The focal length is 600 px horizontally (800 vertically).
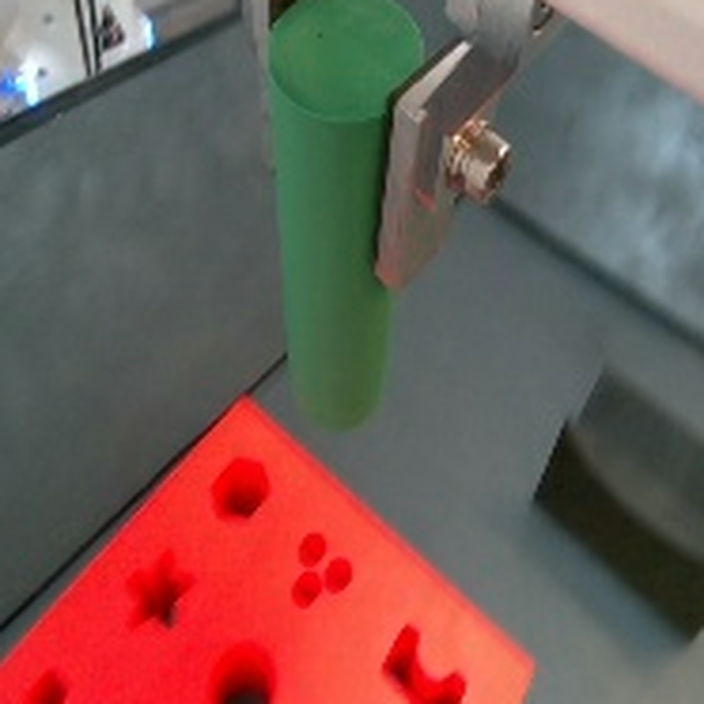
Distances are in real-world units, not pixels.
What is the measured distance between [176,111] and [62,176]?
98 mm

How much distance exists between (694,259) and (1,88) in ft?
2.329

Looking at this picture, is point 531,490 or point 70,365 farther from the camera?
point 531,490

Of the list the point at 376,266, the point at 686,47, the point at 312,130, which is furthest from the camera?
the point at 376,266

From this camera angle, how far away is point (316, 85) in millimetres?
115

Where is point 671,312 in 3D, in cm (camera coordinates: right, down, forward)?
(30.1, -2.9, 57.7)

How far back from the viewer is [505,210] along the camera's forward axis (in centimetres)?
65.1

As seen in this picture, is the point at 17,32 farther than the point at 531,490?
Yes

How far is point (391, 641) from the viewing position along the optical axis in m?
0.348

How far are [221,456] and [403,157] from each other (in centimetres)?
31.7

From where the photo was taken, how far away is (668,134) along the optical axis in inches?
23.18

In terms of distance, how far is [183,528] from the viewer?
0.372 meters

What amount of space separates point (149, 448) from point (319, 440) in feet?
0.432

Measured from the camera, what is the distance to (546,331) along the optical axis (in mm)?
567

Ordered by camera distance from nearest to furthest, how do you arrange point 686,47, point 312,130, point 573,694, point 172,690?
point 686,47
point 312,130
point 172,690
point 573,694

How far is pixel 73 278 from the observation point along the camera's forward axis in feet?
1.323

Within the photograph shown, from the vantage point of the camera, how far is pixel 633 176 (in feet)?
1.962

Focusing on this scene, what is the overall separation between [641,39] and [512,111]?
2.052 ft

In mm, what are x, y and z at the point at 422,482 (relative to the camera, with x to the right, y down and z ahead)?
(53, 75, 467)

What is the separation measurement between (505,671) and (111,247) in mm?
334

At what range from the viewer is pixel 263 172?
502 mm

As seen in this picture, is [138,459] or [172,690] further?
[138,459]

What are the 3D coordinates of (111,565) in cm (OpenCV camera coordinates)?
(-14.6, 9.7, 35.3)
